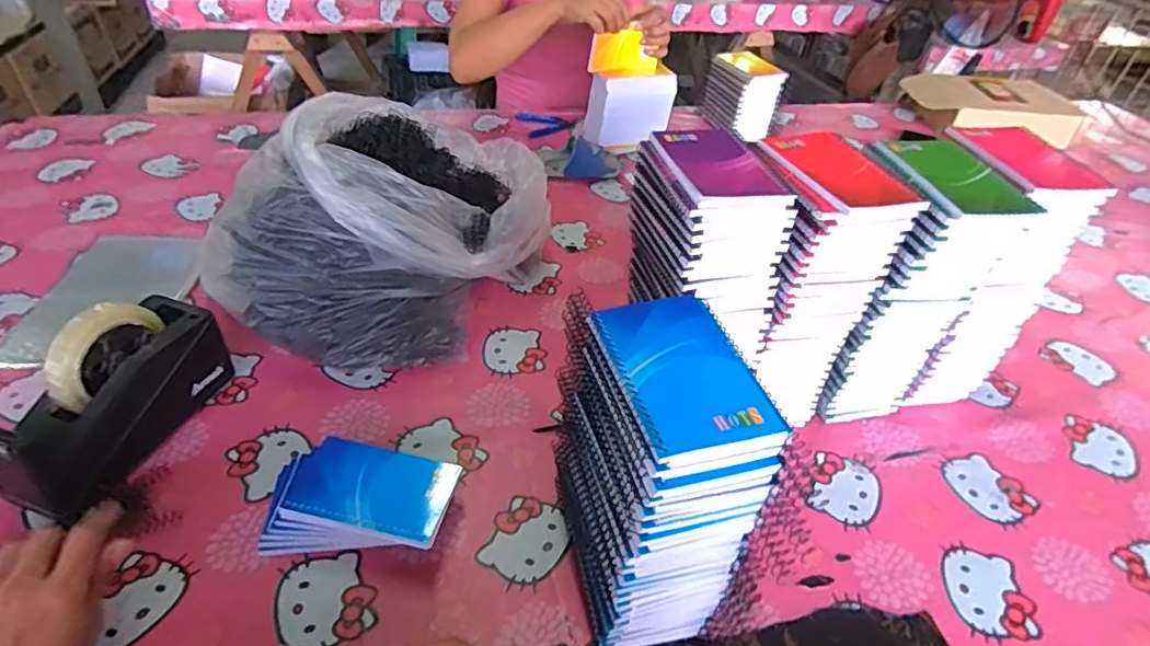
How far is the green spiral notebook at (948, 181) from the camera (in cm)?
54.8
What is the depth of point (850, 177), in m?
0.527
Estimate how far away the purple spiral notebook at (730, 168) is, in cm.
53.5
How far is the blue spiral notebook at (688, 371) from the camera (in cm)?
40.3
